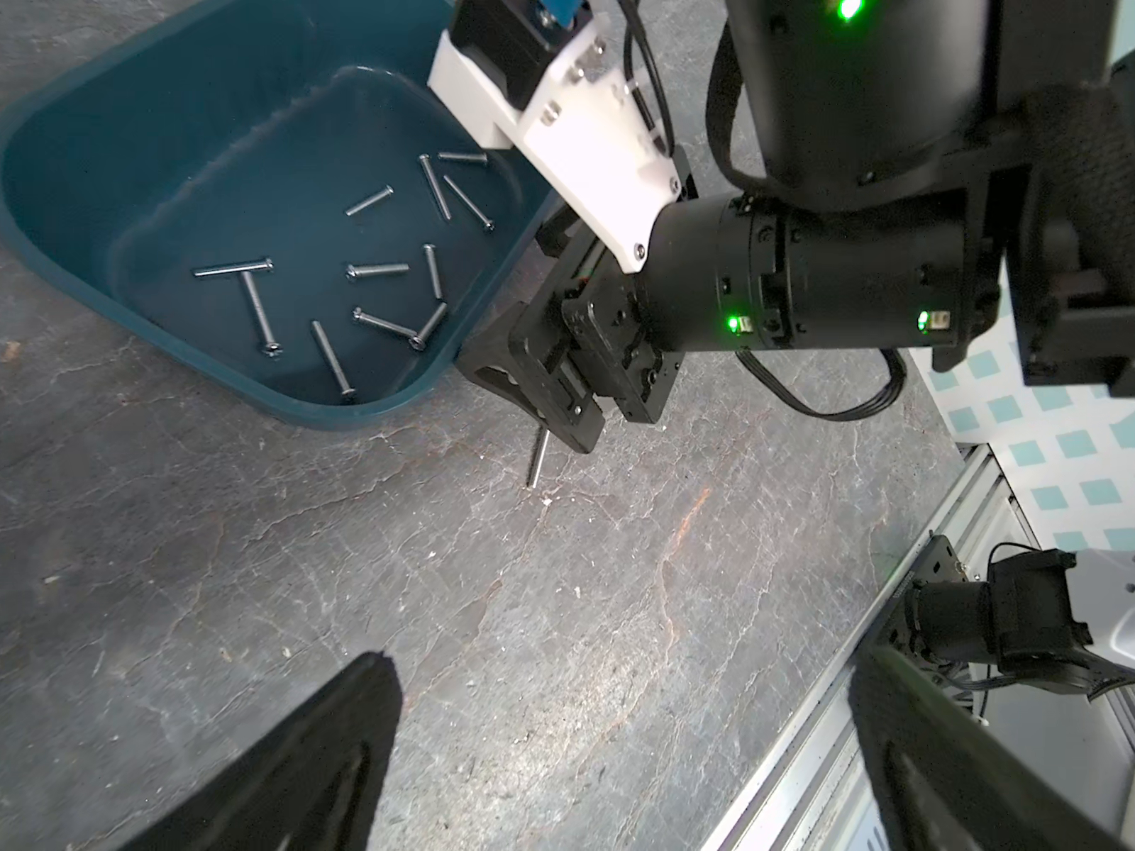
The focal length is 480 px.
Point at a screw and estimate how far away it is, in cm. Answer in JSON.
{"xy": [250, 285], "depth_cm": 24.0}
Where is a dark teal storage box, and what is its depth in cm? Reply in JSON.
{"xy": [198, 152], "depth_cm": 23.6}
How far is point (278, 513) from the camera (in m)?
0.23
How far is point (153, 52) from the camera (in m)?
0.20
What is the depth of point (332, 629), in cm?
22.3
